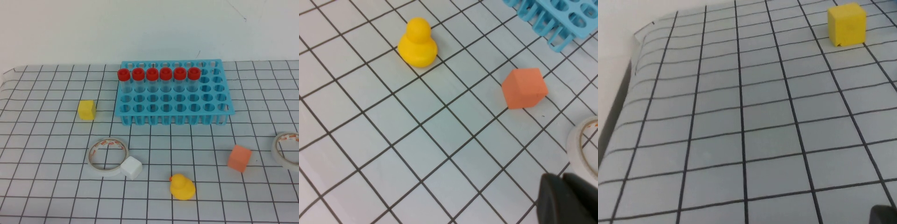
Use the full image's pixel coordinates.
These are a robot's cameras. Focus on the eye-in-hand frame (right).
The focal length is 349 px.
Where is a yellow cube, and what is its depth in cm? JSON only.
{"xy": [846, 23], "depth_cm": 44.6}
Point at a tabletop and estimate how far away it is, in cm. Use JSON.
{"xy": [749, 144], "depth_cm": 33.6}
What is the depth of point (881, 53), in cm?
44.4
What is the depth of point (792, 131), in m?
0.344
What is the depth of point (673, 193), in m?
0.295
